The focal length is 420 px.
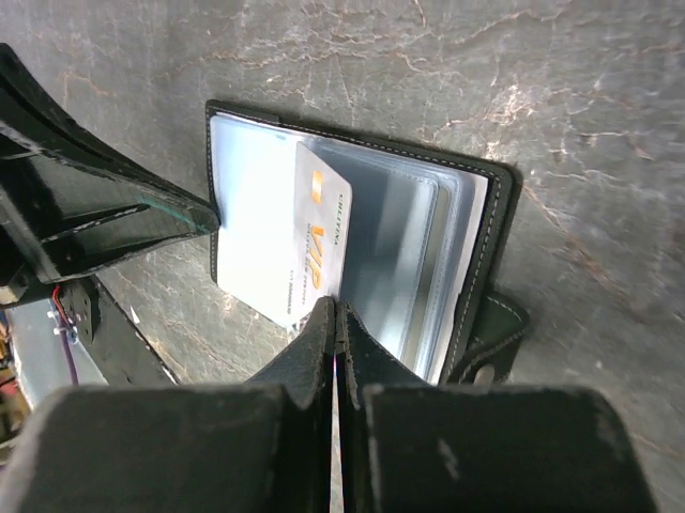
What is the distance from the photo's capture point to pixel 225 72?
204 millimetres

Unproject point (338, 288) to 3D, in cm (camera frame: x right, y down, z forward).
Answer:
(-0.1, 1.0, 14.5)

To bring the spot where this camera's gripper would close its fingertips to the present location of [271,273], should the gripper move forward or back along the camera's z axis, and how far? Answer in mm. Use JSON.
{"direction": "forward", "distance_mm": 57}

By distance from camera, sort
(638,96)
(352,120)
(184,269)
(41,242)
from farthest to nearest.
(184,269) > (41,242) > (352,120) > (638,96)

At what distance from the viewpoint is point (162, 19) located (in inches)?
8.99

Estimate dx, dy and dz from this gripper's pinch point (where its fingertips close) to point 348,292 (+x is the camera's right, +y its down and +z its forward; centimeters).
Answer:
(0.5, -0.4, 2.2)

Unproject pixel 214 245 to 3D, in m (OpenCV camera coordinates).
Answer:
(-0.072, -0.007, 0.239)

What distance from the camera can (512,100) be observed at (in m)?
0.123

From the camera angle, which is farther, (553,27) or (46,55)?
(46,55)

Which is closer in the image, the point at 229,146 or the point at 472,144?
the point at 472,144

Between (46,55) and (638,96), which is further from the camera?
(46,55)

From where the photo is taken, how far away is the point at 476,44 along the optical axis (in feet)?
0.411

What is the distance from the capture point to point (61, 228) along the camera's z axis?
0.646 feet

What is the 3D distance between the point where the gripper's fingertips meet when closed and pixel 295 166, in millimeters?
61

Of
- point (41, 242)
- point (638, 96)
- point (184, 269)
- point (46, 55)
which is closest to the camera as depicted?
point (638, 96)

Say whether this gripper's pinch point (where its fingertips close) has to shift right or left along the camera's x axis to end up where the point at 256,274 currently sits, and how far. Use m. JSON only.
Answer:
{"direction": "left", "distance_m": 0.041}

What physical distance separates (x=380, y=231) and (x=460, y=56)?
6.2 centimetres

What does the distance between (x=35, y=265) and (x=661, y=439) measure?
25.3 centimetres

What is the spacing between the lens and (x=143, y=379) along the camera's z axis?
37.5 centimetres

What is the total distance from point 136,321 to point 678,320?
366mm

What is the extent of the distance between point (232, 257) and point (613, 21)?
0.186m

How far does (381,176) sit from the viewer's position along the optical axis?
147 mm

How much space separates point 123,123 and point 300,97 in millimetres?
175

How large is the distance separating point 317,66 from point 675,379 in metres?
0.158

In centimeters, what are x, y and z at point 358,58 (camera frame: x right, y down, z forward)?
(0.6, -7.3, 15.3)

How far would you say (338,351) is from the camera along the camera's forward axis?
99mm

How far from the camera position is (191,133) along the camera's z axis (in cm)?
23.6
